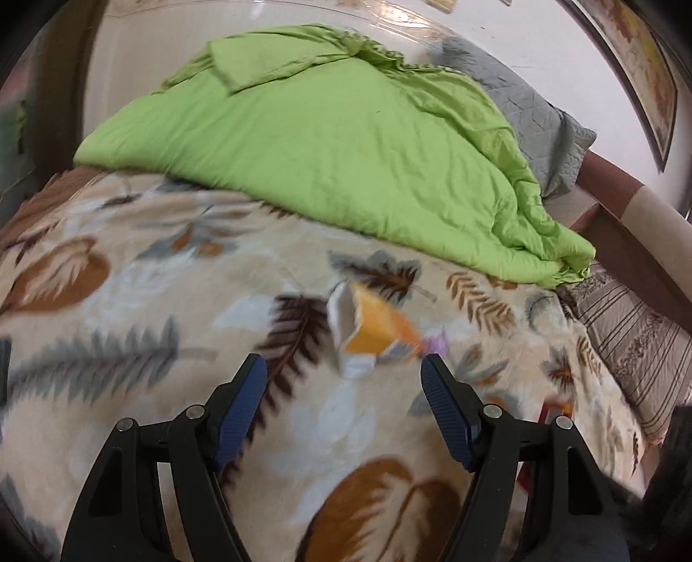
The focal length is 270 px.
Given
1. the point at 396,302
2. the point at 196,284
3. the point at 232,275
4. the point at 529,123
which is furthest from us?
the point at 529,123

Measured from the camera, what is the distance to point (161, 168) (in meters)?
0.323

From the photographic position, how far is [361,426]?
190 millimetres

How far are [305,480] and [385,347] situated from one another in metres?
0.123

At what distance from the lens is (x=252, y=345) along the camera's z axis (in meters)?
0.206

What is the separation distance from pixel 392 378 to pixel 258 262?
0.175 meters

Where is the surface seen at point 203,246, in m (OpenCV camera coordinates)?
(-0.162, -0.048, 0.273)

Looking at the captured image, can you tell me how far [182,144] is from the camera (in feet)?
1.022

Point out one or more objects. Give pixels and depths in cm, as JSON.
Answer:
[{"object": "flattened orange-and-white cardboard carton", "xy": [368, 329], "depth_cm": 19.8}, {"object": "rumpled lime-green cotton quilt", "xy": [329, 143], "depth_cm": 39.7}, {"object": "grey quilted pillow", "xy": [519, 108], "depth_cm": 54.9}]

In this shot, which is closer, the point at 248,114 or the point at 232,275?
the point at 232,275

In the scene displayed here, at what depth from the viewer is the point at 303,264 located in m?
0.316

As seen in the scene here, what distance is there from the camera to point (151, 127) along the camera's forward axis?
29.0 cm

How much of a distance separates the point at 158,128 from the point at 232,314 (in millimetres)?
359

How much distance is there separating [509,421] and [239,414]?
0.090 meters

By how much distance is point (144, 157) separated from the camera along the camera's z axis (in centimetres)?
30.0

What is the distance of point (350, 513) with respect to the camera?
0.426ft

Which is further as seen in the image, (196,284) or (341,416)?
(196,284)

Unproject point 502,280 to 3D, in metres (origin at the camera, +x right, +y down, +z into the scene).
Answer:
(0.337, -0.017, 0.497)
